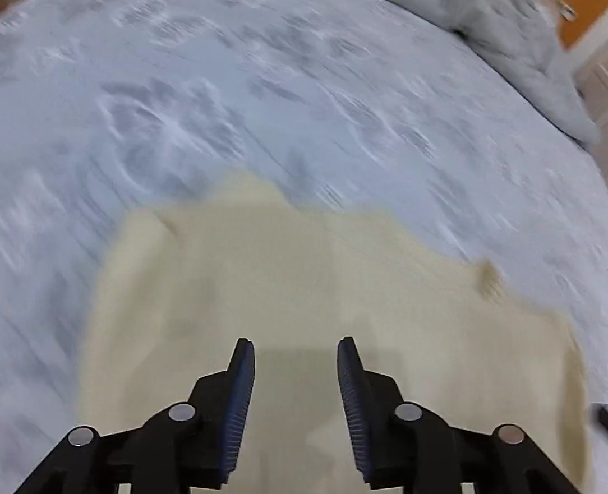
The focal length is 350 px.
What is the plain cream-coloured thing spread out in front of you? A piece of cloth or a garment.
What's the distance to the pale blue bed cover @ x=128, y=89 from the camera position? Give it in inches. It's 10.6 inches away.
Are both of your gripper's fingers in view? Yes, both are.
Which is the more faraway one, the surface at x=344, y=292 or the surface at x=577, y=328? That's the surface at x=577, y=328.
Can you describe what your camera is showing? A black two-fingered gripper is held over a cream cloth item lying on a pale blue patterned cover, with some bunched grey fabric near the top right.
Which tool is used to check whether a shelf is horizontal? A spirit level.
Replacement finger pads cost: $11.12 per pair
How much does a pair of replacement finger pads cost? $11.12 per pair
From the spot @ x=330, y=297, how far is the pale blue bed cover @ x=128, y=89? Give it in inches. It comes to 10.3 inches.
